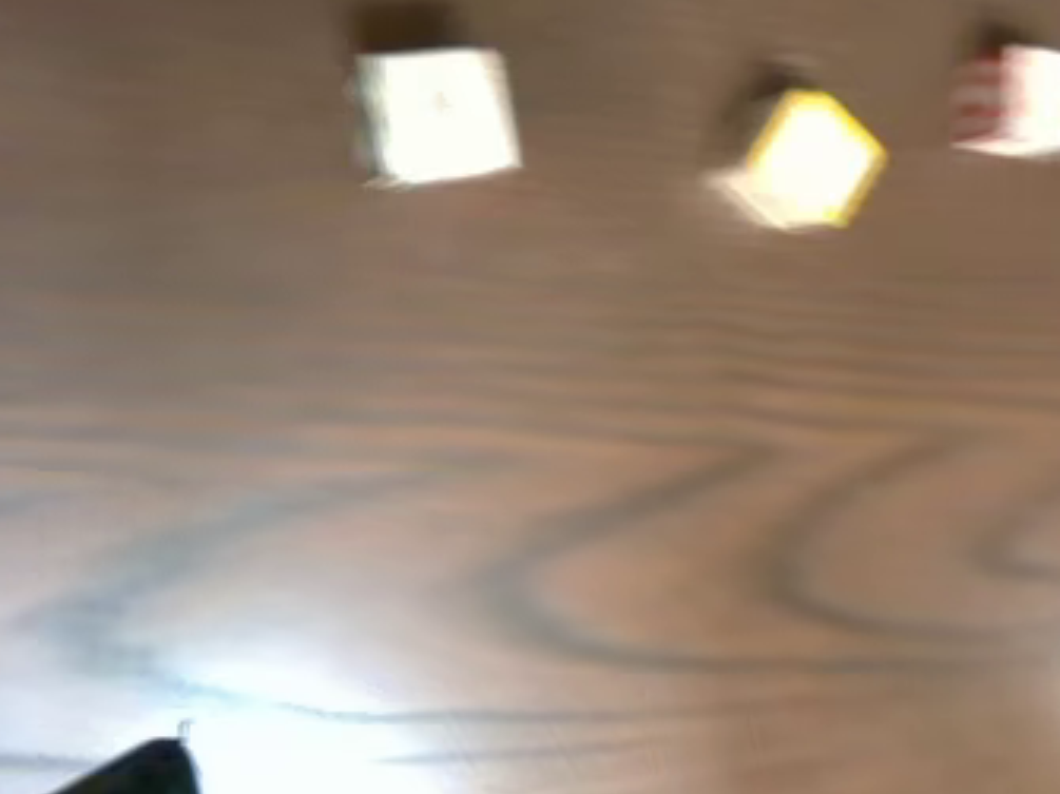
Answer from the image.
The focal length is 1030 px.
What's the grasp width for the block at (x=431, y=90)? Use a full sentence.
To fit around the block at (x=431, y=90), the fingers should spread 3.7 cm.
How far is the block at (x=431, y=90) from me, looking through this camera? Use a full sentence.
The distance from the camera to the block at (x=431, y=90) is 25.8 cm.
